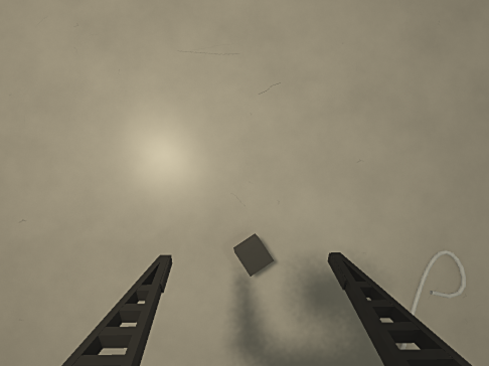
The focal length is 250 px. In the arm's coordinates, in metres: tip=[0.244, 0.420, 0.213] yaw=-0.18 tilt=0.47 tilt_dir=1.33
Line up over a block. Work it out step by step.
Block: at (253, 254)
Where the gripper would land: (234, 227)
Error right in the picture: about 0.017 m
Error up in the picture: about -0.025 m
Picture right, in the arm's axes = (cos(yaw), sin(yaw)) = (cos(-0.18), sin(-0.18)) = (0.984, -0.179)
Picture up, in the arm's axes = (-sin(yaw), cos(yaw)) = (0.179, 0.984)
Move = error right * picture right + error up * picture up = 0.017 * (0.984, -0.179) + (-0.025) * (0.179, 0.984) = (0.012, -0.028) m
Target = tip + move = (0.244, 0.420) + (0.012, -0.028) = (0.256, 0.392) m
Length of the move = sqrt(0.012^2 + (-0.028)^2) = 0.030 m
Lined up to begin with (within 0.02 m)? 0.030 >= 0.02, so no
